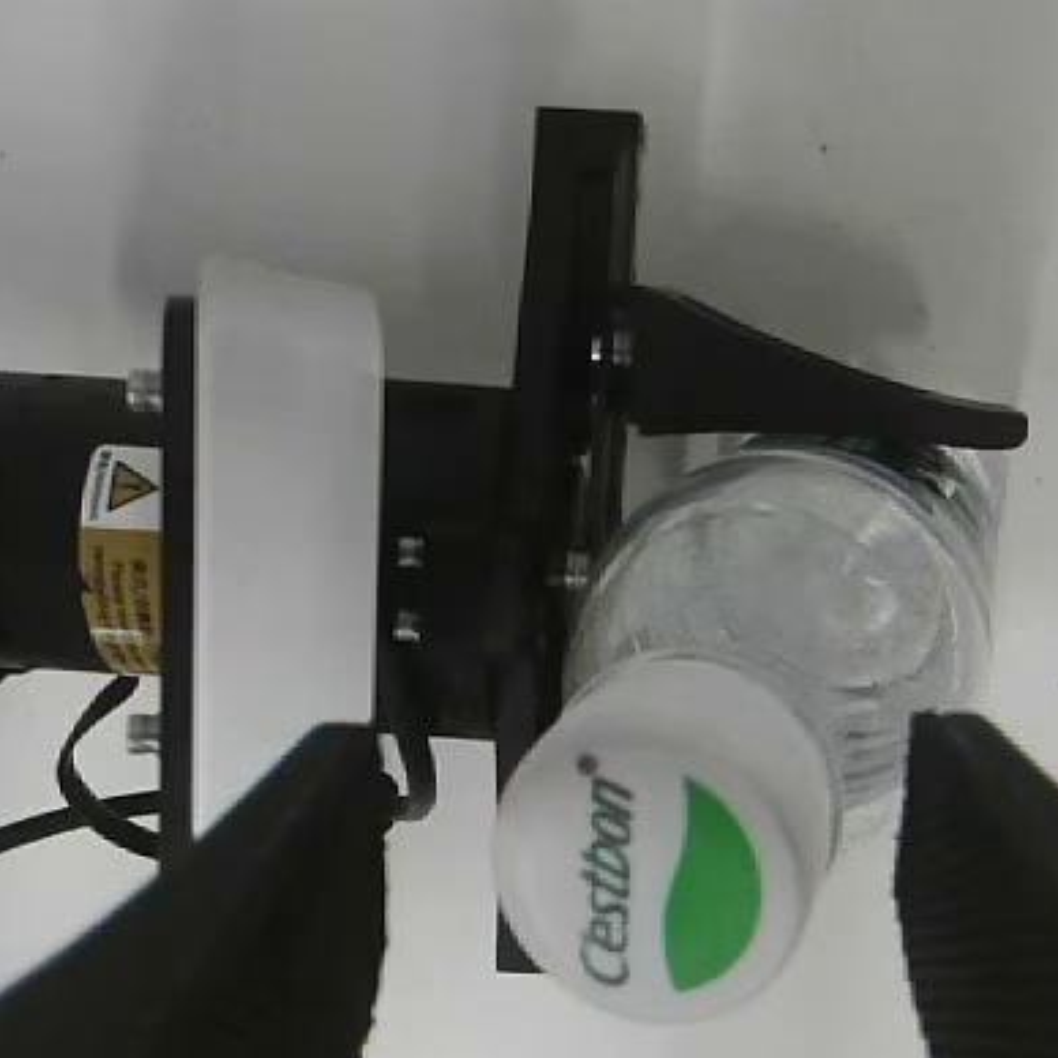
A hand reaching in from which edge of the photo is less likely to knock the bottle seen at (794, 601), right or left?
left

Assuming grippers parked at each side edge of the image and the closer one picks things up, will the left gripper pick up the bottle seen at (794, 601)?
no

